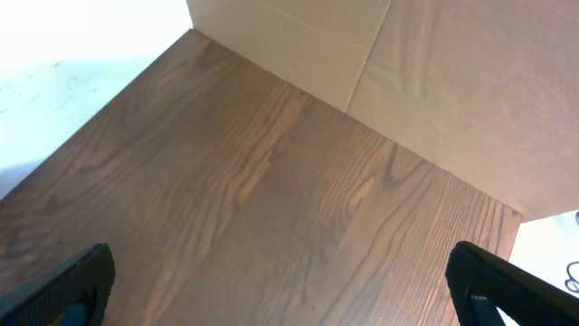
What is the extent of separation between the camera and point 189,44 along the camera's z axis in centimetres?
67.0

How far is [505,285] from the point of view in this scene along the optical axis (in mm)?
75

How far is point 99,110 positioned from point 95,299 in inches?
24.31

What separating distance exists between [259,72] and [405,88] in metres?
0.318

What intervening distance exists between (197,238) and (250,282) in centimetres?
11.7

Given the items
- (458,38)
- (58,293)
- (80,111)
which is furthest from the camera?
(80,111)

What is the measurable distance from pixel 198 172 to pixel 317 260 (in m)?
0.267

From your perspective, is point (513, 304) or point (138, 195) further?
point (138, 195)

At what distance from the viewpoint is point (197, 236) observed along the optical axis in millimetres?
504

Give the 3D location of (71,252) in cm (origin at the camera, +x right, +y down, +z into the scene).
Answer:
(-36.0, 15.1, 48.6)

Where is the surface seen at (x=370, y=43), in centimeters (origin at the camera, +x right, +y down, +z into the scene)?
(12.4, -17.5, 43.4)

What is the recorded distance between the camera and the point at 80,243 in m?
0.492

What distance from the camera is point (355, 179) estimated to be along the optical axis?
1.823ft

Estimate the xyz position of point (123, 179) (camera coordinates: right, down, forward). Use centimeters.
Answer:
(-30.2, 3.3, 53.9)

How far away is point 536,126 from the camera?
38.5 centimetres

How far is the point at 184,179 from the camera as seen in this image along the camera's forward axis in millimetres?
543

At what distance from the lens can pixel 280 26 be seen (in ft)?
1.696

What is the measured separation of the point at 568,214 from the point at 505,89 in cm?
39.7

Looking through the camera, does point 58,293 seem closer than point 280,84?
Yes

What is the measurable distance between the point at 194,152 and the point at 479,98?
47.9 cm

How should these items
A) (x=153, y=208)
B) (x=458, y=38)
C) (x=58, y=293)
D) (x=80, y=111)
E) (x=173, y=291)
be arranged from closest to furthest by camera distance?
(x=58, y=293)
(x=458, y=38)
(x=173, y=291)
(x=153, y=208)
(x=80, y=111)

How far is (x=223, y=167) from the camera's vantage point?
0.556 m

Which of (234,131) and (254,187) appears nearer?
(254,187)
